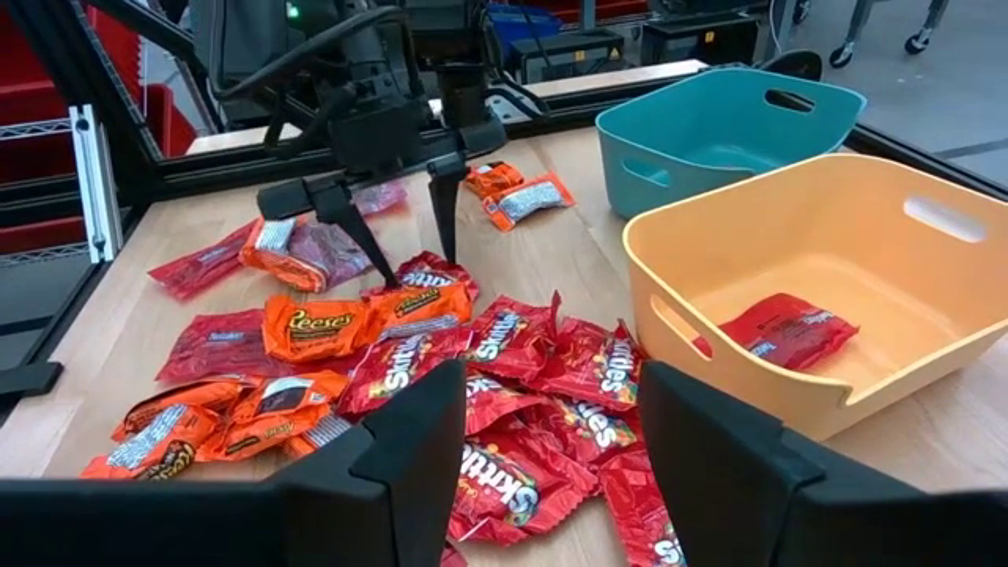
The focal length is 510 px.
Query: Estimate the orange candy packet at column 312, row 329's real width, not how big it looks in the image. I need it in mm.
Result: 61 mm.
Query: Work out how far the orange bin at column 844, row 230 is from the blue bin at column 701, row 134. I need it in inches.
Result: 8.0 in.
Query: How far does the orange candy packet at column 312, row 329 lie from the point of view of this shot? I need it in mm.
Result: 342 mm.
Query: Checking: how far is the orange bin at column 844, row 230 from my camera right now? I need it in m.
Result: 0.359 m.
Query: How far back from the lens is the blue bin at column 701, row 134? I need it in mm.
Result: 521 mm.
